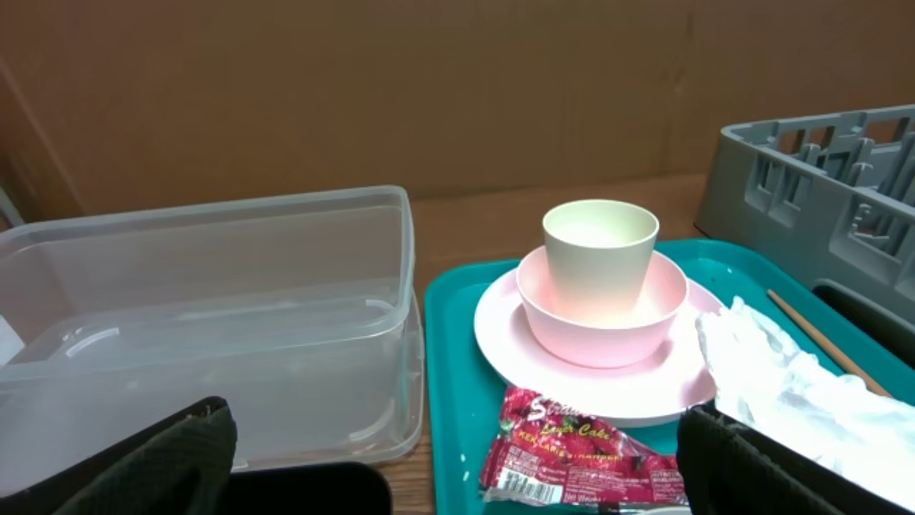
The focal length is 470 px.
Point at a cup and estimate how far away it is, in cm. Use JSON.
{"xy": [598, 231], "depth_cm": 34.3}
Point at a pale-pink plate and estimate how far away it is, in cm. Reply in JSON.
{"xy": [639, 394], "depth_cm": 29.6}
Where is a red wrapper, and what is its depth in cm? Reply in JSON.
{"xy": [564, 459], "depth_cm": 25.7}
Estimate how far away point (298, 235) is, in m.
0.39
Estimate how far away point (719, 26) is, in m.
0.53
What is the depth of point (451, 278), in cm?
42.0
